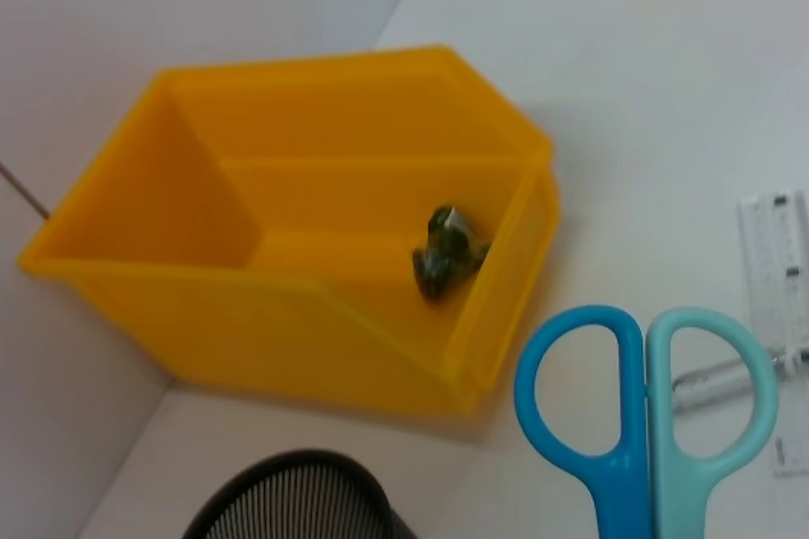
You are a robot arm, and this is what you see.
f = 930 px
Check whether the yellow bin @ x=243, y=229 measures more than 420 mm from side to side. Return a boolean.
false
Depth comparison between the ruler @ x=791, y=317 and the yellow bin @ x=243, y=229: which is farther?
the yellow bin
